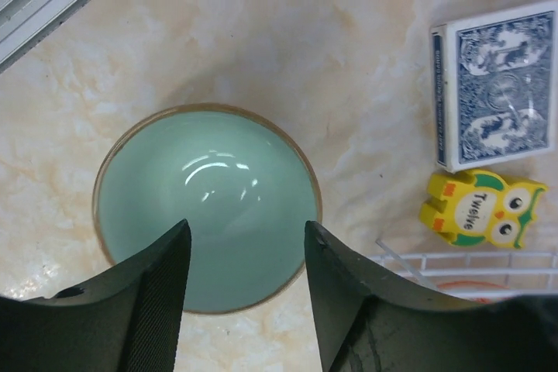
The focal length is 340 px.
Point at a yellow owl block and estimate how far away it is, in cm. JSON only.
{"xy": [478, 209], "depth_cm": 22.2}
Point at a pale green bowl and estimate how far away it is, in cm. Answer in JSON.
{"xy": [241, 211], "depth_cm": 20.3}
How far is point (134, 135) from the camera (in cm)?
16.3
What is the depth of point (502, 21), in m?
0.188
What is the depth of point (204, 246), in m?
0.204
